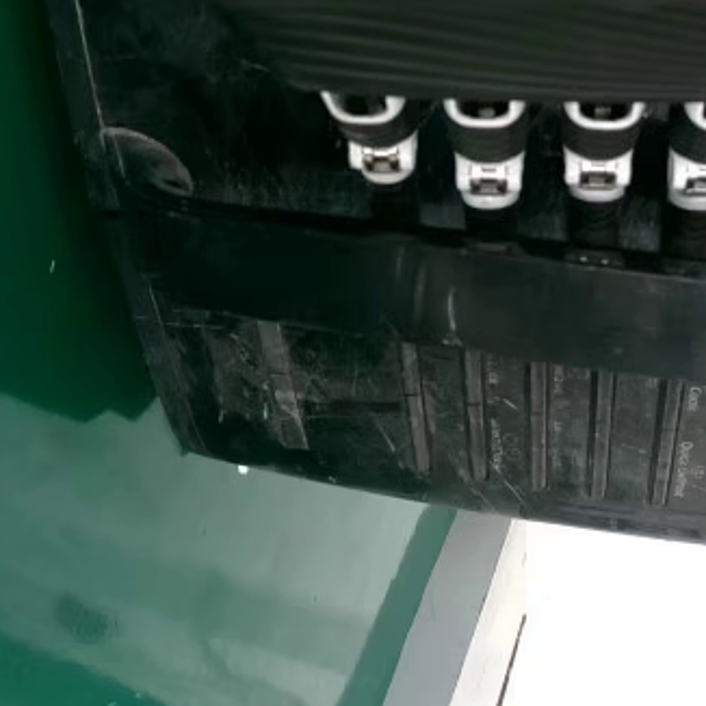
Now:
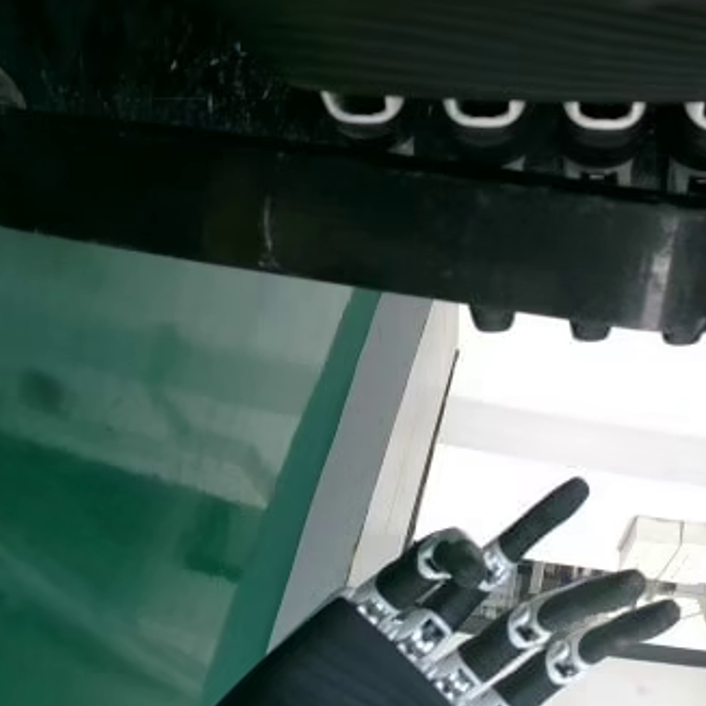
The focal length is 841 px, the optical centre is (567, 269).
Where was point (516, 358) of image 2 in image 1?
[597, 620]
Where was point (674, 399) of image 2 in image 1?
out of view
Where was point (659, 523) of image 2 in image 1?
out of view
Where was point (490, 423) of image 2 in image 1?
[566, 688]
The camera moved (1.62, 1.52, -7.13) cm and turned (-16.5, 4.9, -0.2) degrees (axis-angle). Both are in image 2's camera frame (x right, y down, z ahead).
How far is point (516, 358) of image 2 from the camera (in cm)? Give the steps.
Same point in image 1: (597, 620)
Lens distortion: too large to triangulate
Estimated depth ~ 109.1 cm
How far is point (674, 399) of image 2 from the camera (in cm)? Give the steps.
Same point in image 1: out of view, so can't triangulate
Estimated depth ~ 110.1 cm
